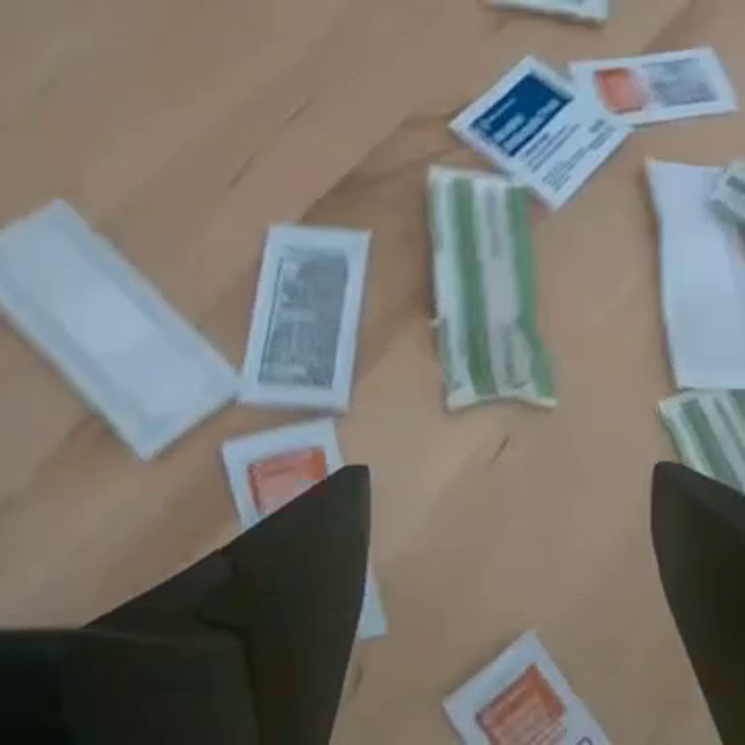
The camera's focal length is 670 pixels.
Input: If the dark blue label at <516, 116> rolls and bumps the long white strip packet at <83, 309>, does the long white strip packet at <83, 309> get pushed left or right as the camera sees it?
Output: left
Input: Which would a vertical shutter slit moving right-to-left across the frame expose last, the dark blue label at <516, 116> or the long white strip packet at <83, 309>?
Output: the long white strip packet
